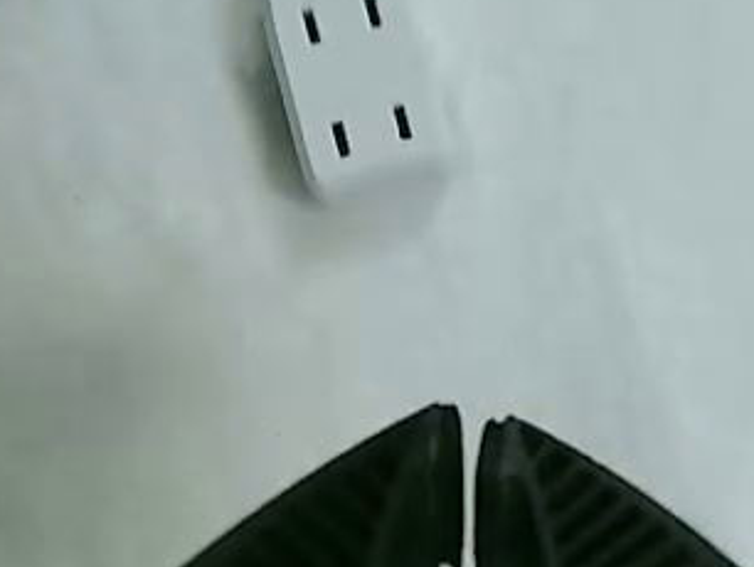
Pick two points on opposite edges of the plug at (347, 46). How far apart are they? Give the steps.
Actual size ≈ 2.8 cm
Edge pixels: (274, 65), (418, 29)
Size in pixels = sqrt((418 - 274)^2 + (65 - 29)^2) = 148 px
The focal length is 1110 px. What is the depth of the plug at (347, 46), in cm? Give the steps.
Distance from the camera = focal length * actual size / size in pixels = 1110 * 2.8 / 148 = 21.0 cm
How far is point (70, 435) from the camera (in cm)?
22.4
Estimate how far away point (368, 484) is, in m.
0.116
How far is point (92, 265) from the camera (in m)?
0.225
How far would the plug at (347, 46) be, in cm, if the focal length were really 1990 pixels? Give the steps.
Distance from the camera = focal length * actual size / size in pixels = 1990 * 2.8 / 148 = 37.6 cm
